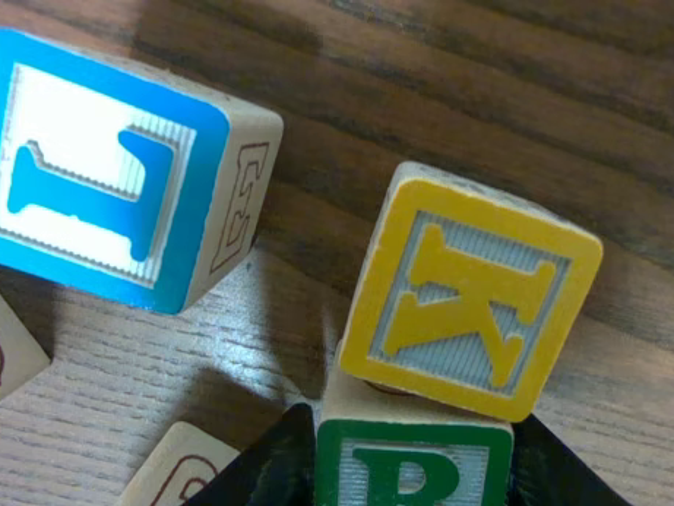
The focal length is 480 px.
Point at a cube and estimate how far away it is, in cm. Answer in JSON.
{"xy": [478, 272], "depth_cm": 6.5}
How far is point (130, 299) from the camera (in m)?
0.064
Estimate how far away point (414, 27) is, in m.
0.084
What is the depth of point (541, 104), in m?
0.088
